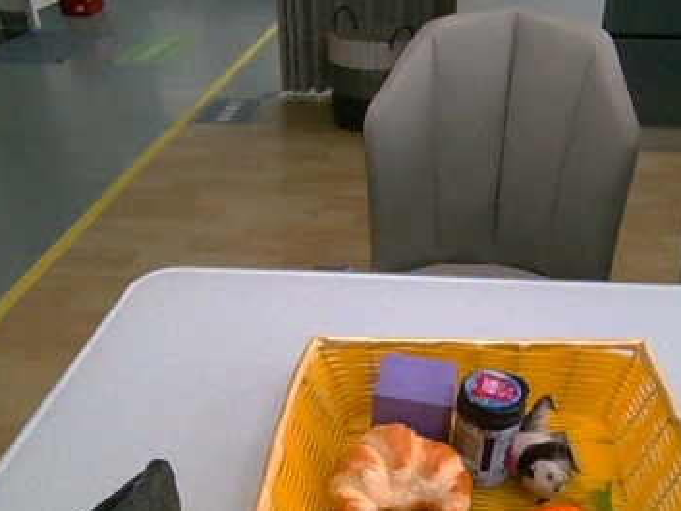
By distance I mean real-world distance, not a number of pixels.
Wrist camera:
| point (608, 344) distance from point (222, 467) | 0.321 m. |
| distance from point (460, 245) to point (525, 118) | 0.233 m. |
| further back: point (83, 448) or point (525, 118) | Point (525, 118). |
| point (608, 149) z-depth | 1.070 m. |
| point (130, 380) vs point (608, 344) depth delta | 0.103 m. |
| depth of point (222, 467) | 0.589 m. |
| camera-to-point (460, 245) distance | 1.254 m. |
